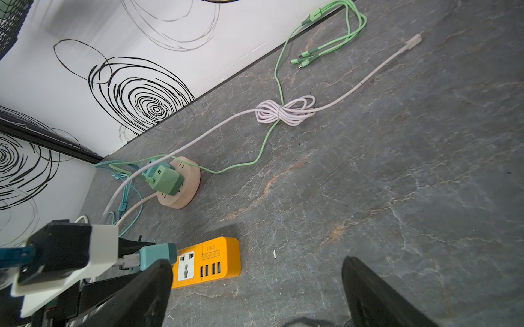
1. fingertips to the orange power strip, forward component along the gripper's axis only? Tell me briefly.
Approximately 11.1 cm.
2. Is the orange power strip sitting left or right of the fingertips? Tell me briefly.
Left, that's it.
